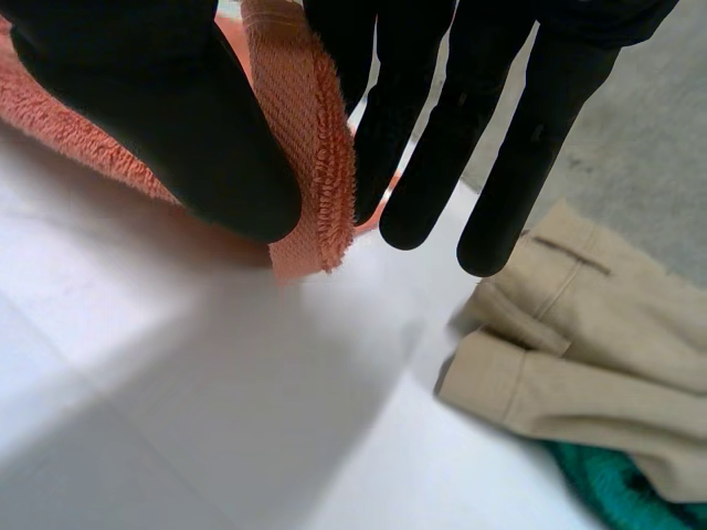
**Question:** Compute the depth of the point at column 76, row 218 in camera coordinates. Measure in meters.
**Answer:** 0.175

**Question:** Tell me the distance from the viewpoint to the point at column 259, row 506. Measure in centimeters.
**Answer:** 14.0

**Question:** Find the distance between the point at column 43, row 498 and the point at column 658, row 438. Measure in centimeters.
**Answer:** 22.9

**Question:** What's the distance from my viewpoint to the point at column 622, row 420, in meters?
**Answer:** 0.191

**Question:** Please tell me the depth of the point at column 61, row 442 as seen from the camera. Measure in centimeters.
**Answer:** 12.5

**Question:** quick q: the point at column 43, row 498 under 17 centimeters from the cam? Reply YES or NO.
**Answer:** YES

